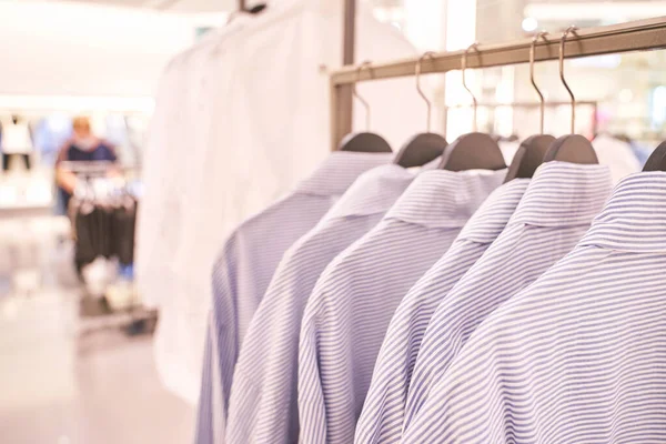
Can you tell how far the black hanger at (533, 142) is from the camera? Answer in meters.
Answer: 1.23 m
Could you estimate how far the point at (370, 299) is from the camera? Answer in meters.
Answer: 1.28 m
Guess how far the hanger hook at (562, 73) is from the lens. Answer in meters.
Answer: 1.24 m
